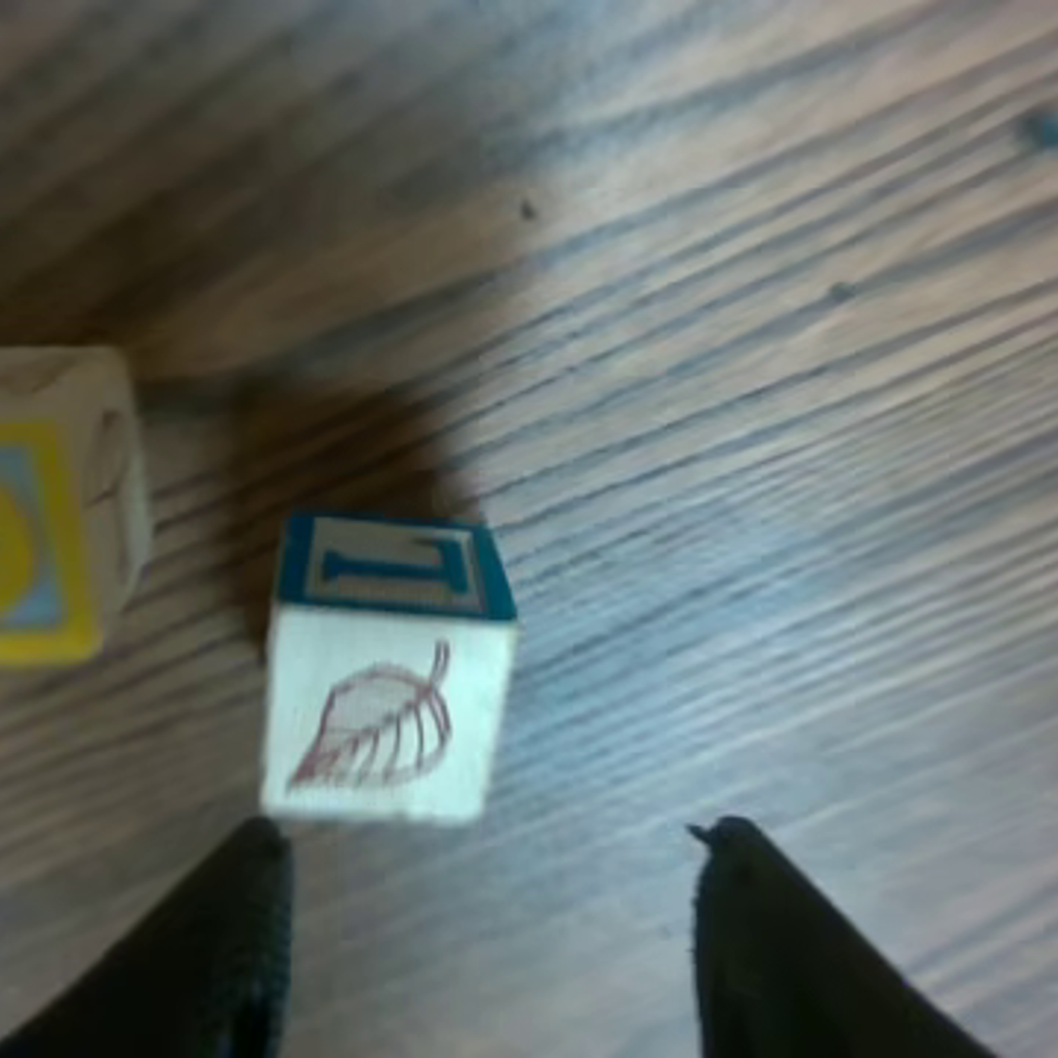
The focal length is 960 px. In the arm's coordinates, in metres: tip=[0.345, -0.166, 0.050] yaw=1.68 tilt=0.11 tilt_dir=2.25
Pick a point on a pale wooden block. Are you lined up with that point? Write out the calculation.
Pale wooden block: at (398, 615)
Going straight down, the gripper lands at: (459, 746)
Error right in the picture ≈ -0.007 m
Error up in the picture ≈ 0.016 m
Picture right, in the arm's axes = (cos(yaw), sin(yaw)) = (cos(1.68), sin(1.68)) = (-0.109, 0.994)
Picture up, in the arm's axes = (-sin(yaw), cos(yaw)) = (-0.994, -0.109)
Move = error right * picture right + error up * picture up = -0.007 * (-0.109, 0.994) + 0.016 * (-0.994, -0.109) = (-0.015, -0.009) m
Goal = tip + move = (0.345, -0.166) + (-0.015, -0.009) = (0.330, -0.175) m
Length of the move = sqrt((-0.015)^2 + (-0.009)^2) = 0.017 m
Lined up (within 0.02 m)? 0.017 < 0.02, so yes
